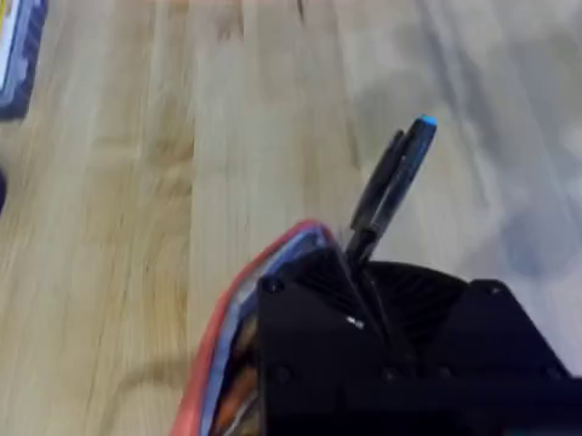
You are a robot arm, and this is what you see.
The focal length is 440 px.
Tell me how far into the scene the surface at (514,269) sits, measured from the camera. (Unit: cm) around 32.9 centimetres
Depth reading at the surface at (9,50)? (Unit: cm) around 38.4 centimetres
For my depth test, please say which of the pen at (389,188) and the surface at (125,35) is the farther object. the surface at (125,35)
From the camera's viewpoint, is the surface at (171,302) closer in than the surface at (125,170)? yes
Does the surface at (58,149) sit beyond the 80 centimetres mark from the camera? no
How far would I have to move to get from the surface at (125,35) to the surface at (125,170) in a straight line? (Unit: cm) around 16.5 centimetres
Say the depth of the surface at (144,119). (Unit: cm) around 39.3 centimetres
